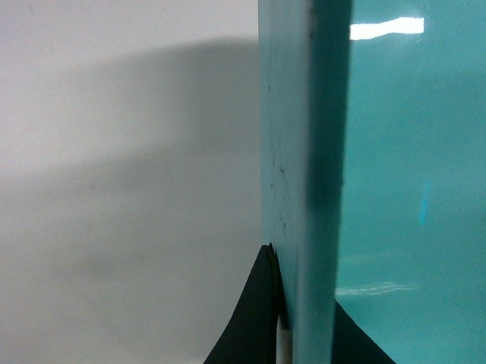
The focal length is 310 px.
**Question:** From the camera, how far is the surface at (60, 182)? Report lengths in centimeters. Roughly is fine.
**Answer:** The surface at (60, 182) sits about 20 cm away.

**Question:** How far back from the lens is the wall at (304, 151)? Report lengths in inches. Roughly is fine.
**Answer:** It's roughly 2 in from the lens.

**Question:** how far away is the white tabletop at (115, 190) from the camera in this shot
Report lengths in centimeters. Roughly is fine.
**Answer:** It's about 20 cm away.

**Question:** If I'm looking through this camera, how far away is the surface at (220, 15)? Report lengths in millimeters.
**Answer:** Its depth is about 196 mm.

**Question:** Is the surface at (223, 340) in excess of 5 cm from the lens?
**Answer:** Yes

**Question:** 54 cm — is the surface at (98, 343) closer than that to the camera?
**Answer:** Yes

